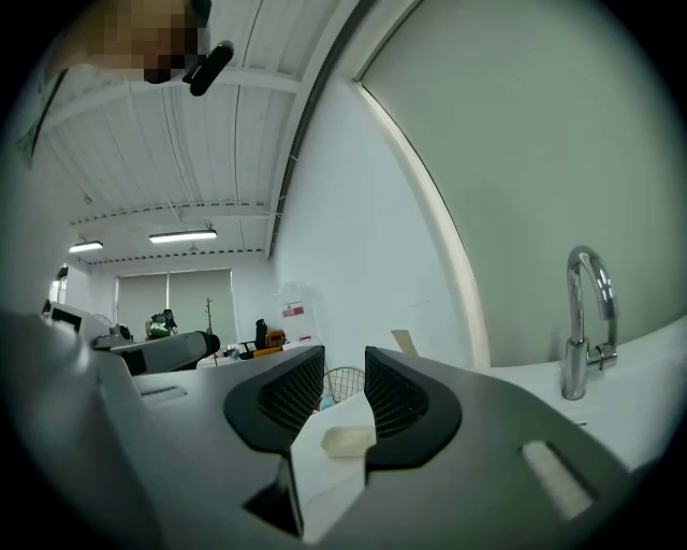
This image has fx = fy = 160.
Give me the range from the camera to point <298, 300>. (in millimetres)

1245 mm.

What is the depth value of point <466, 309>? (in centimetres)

39.7 cm.

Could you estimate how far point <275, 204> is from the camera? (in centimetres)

221.0 cm.

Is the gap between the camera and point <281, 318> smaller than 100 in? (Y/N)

Y.

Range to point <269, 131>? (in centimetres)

129.6 cm.

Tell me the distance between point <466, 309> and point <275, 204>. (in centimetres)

253.7 cm.

